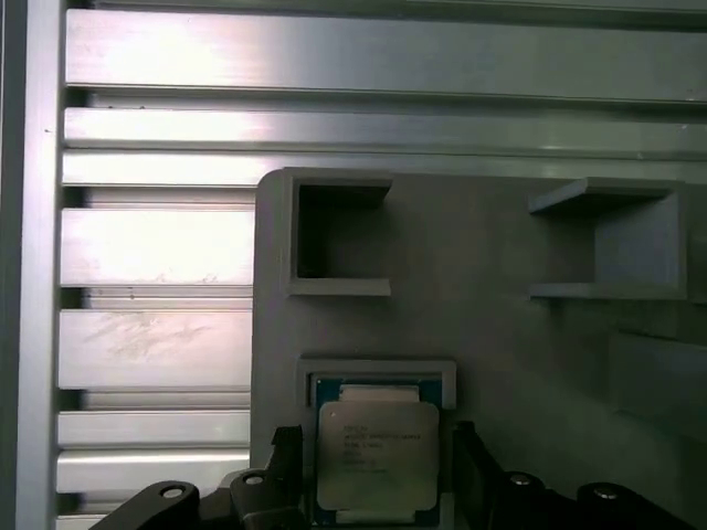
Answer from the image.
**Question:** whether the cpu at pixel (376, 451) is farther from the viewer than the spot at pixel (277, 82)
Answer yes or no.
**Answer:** No

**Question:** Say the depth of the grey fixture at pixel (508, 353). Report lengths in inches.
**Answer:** Roughly 6.8 inches from the viewpoint.

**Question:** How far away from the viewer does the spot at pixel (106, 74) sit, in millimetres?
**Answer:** 174 millimetres from the camera.

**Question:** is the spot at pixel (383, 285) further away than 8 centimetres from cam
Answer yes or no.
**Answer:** Yes

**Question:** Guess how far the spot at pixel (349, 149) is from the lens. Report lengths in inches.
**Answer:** Approximately 7.0 inches.

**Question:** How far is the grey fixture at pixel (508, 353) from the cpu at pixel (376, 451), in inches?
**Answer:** Best guess: 2.5 inches.

